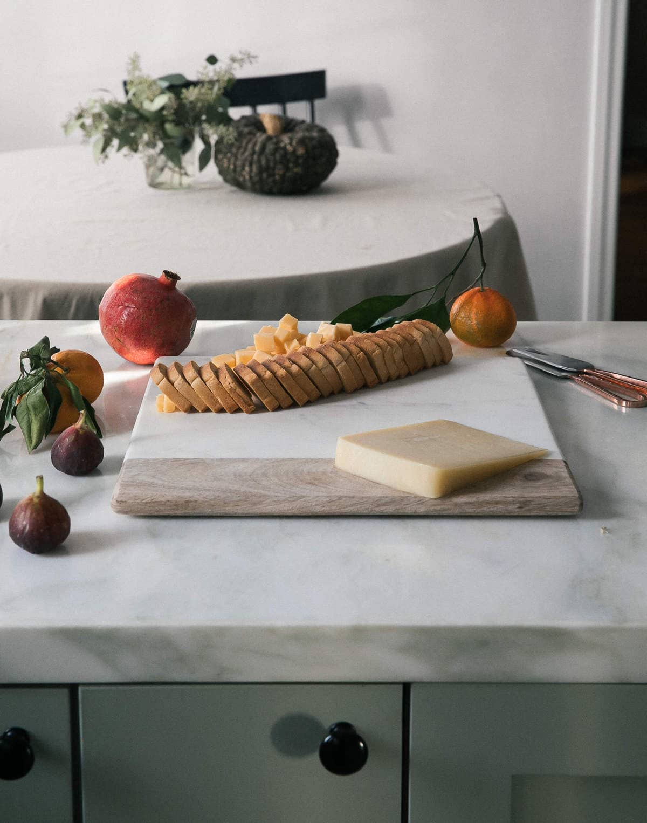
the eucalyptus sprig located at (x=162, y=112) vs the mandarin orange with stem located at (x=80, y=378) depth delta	1.054 meters
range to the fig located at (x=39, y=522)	1.001 meters
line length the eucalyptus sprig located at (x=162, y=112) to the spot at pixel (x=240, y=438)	1.255 meters
